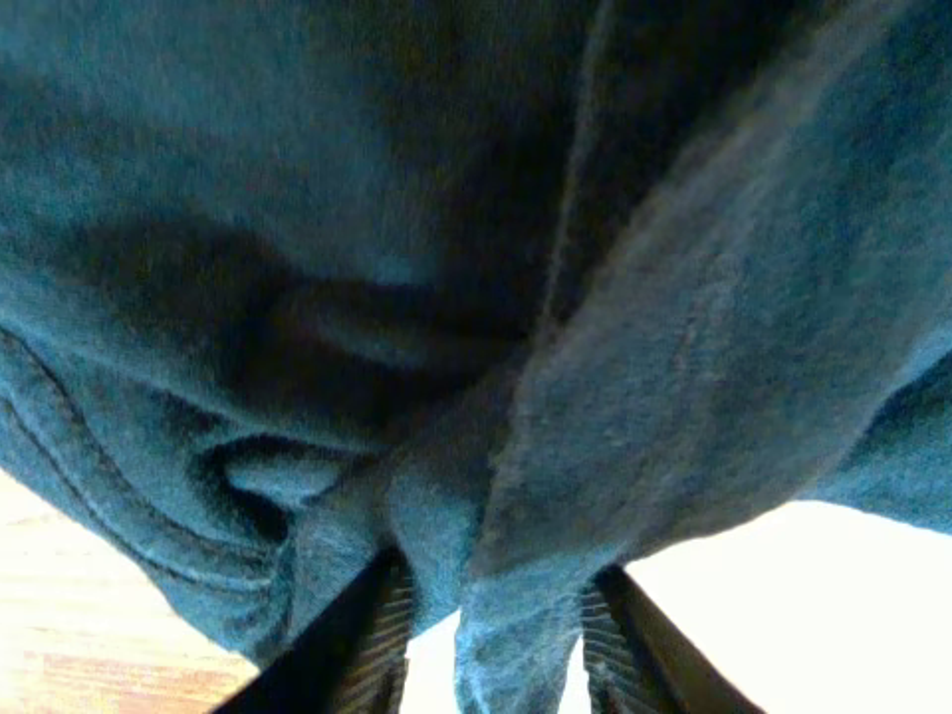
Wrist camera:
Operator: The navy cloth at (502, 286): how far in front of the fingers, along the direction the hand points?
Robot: 0.006 m
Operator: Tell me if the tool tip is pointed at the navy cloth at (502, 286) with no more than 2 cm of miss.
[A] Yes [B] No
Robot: [B] No
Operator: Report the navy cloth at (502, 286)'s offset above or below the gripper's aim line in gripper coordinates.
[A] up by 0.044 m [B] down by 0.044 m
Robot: [A] up by 0.044 m
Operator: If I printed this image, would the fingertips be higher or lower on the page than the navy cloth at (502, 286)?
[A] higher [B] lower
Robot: [B] lower
